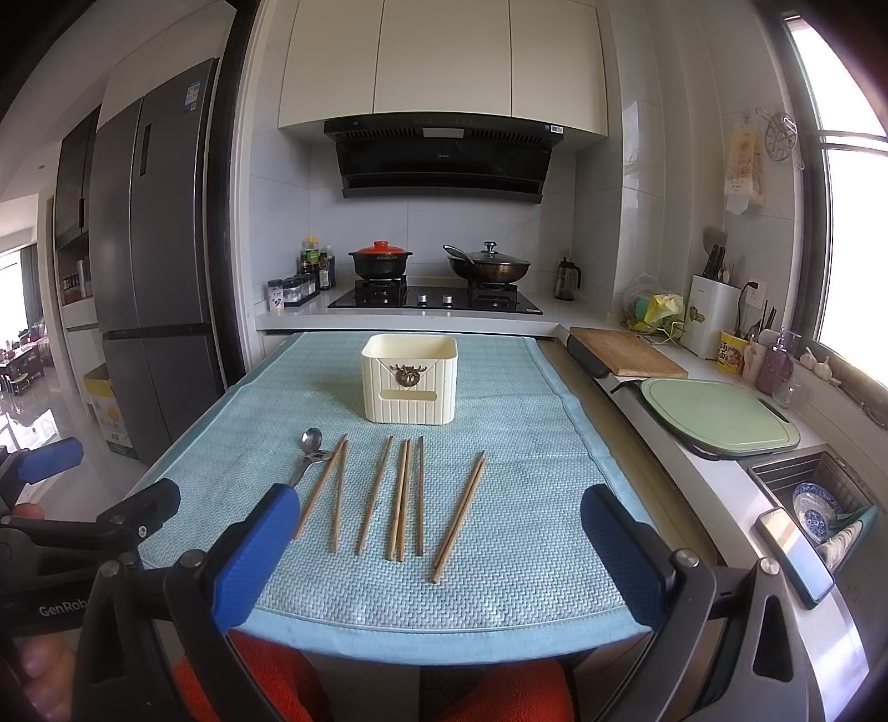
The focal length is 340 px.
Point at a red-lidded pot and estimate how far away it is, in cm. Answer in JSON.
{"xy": [381, 261], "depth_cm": 121.0}
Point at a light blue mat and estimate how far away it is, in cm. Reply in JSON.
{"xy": [528, 500], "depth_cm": 43.5}
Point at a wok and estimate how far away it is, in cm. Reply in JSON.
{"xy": [489, 267], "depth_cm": 115.3}
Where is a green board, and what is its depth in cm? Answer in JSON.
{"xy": [716, 414], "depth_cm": 49.4}
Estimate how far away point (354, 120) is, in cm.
93.6
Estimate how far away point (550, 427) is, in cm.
60.3
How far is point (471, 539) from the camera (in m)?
0.377
